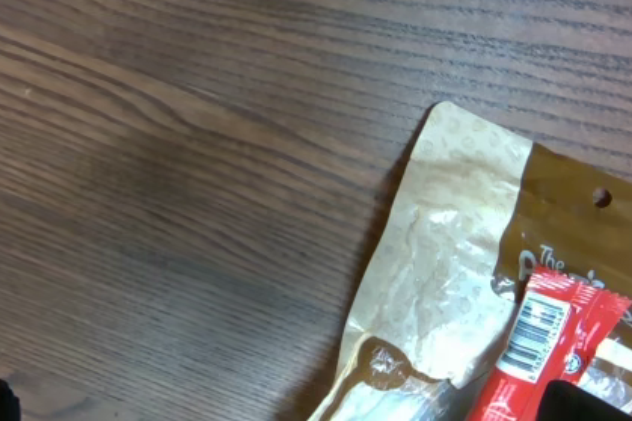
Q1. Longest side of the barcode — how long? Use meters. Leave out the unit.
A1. 0.032

